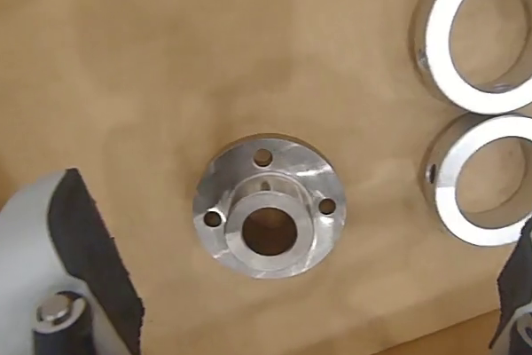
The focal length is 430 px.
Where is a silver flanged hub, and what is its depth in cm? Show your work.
Location: (270, 207)
Opposite edges: (204, 174), (336, 240)
Size in pixels = √((336 - 204)² + (240 - 174)²) = 148 px
Actual size ≈ 5.4 cm
Depth = focal length · actual size / size in pixels = 430 · 5.4 / 148 = 15.7 cm
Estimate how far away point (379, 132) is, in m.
0.154
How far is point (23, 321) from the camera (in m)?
0.088
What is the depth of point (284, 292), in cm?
17.6
